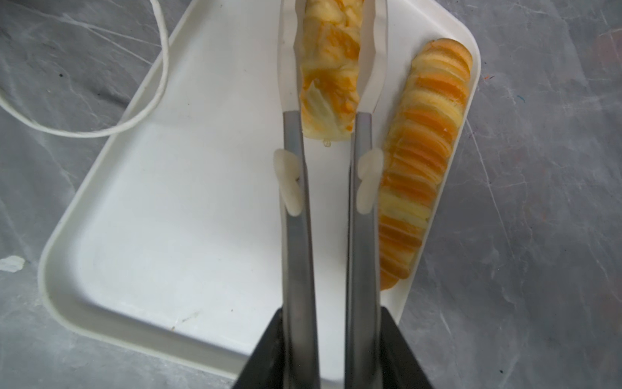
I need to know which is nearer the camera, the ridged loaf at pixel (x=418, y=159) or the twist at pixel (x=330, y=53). the twist
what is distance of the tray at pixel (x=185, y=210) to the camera 6.9 inches
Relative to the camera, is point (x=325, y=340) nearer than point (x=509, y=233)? yes
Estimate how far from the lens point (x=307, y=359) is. 2.9 inches
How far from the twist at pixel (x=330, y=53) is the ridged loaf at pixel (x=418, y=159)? 3.7 inches
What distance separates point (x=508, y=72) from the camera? 9.6 inches
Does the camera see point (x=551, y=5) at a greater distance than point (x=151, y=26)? yes
